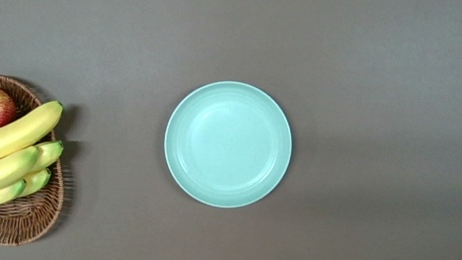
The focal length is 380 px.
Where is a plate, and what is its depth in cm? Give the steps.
Location: (228, 145)
Opposite edges: (164, 144), (291, 144)
Apparent size = 291 - 164 = 127 px
Real size ~ 19.9 cm
Depth = focal length * real size / apparent size = 380 * 19.9 / 127 = 59.5 cm
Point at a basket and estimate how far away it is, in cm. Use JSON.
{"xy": [10, 223], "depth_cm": 64.4}
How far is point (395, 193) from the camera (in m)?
0.63
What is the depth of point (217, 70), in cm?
60.4
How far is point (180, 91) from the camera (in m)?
0.61
